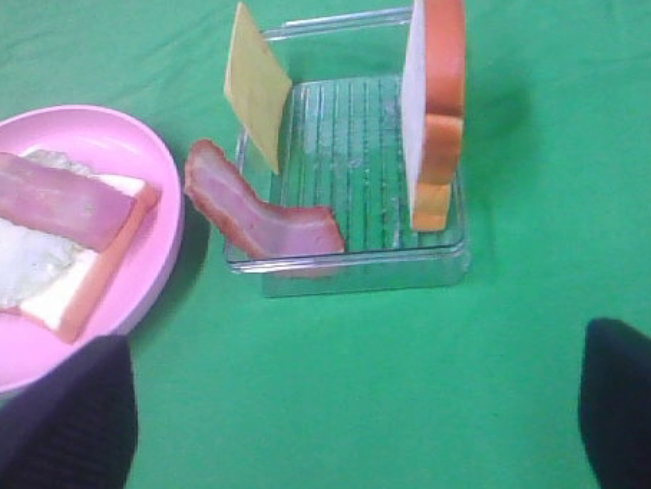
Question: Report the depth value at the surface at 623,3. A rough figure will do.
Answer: 19 inches

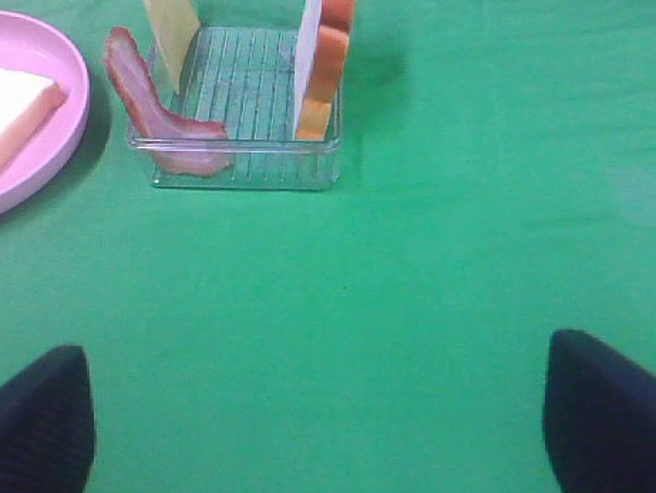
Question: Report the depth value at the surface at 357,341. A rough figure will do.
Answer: 16 inches

